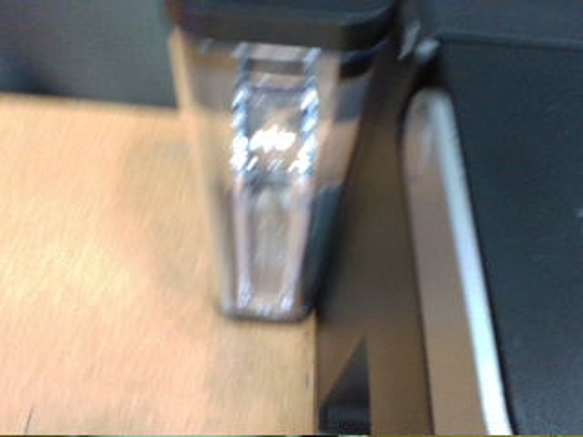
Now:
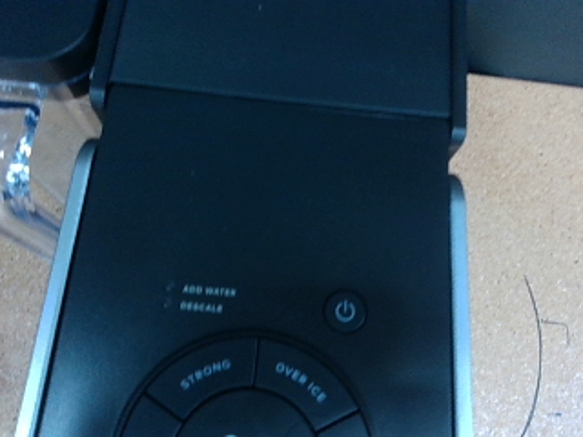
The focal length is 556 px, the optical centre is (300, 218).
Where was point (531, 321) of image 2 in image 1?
out of view
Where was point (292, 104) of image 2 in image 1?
out of view
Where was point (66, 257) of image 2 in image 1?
[462, 186]
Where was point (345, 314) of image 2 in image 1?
out of view
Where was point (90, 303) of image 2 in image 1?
[507, 229]
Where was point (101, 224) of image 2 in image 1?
[486, 154]
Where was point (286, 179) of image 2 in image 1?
out of view
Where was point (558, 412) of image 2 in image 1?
out of view
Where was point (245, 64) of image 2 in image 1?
[563, 17]
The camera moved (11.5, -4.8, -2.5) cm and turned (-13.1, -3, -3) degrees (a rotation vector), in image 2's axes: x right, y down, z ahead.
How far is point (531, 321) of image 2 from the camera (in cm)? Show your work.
Same point in image 1: out of view, so can't triangulate
Depth by eye ≈ 47.6 cm
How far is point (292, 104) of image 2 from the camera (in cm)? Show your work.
Same point in image 1: out of view, so can't triangulate
Depth by eye ≈ 17.8 cm
